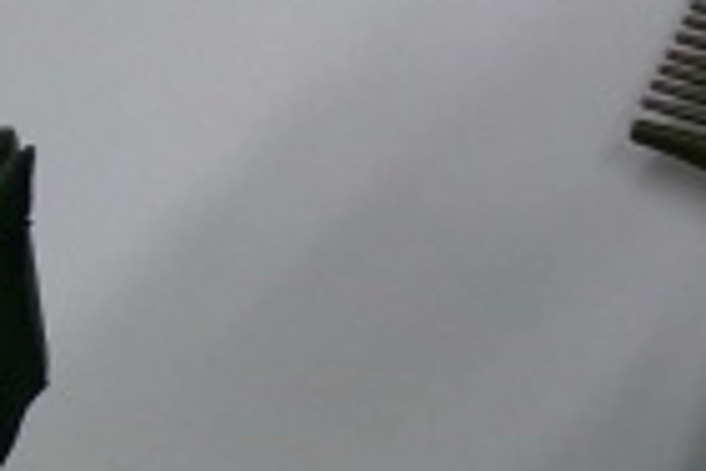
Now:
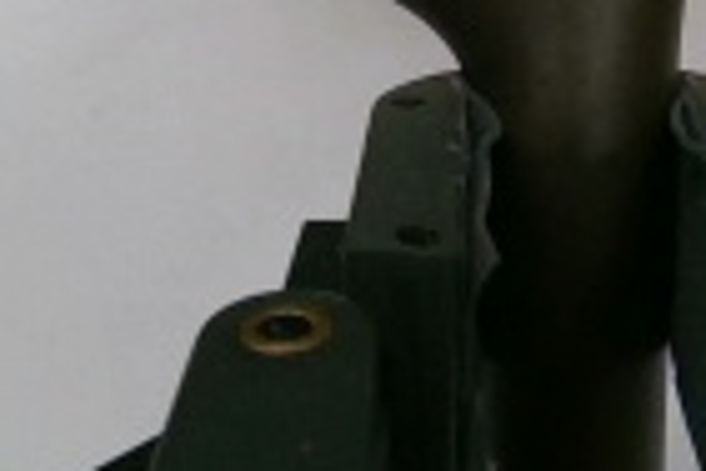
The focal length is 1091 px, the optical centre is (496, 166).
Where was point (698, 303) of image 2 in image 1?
on the gripper
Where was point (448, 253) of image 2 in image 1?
on the gripper
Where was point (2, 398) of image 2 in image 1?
out of view
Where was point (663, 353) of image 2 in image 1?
on the gripper
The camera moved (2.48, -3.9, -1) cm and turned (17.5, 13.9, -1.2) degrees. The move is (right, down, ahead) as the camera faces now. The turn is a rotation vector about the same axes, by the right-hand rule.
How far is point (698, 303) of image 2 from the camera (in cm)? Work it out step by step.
In image 1: it moves with the camera, so can't triangulate
Estimated depth ≈ 9.3 cm
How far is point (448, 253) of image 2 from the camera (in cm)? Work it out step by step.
In image 1: it moves with the camera, so can't triangulate
Estimated depth ≈ 7.5 cm
